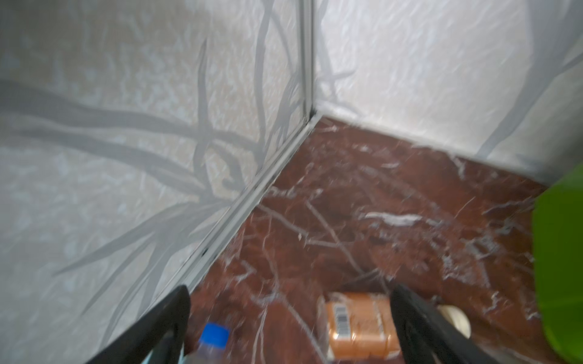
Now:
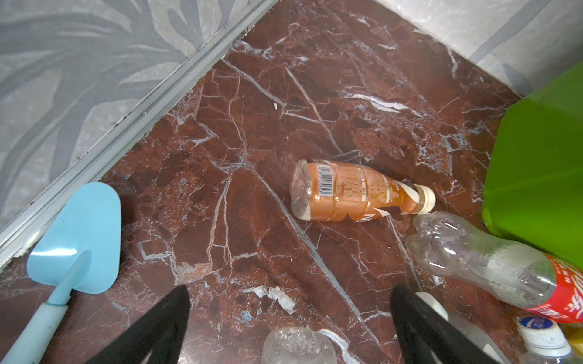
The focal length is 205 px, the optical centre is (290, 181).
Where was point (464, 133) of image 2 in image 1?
[490, 234]
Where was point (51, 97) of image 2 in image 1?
[148, 259]
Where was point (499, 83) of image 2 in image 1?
[516, 176]
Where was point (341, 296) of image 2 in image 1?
out of view
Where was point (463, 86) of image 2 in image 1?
[476, 185]
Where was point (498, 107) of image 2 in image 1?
[524, 200]
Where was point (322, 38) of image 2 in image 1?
[333, 170]
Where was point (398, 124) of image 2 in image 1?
[415, 236]
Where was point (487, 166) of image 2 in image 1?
[532, 270]
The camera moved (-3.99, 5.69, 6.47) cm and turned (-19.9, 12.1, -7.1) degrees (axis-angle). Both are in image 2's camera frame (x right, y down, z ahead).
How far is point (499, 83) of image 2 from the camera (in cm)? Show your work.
In image 1: (516, 176)
Lens distortion: small, but non-square pixels can throw off triangulation
Estimated depth ≈ 35.8 cm
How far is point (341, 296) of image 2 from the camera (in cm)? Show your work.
In image 1: out of view, so can't triangulate
Estimated depth ≈ 21.8 cm
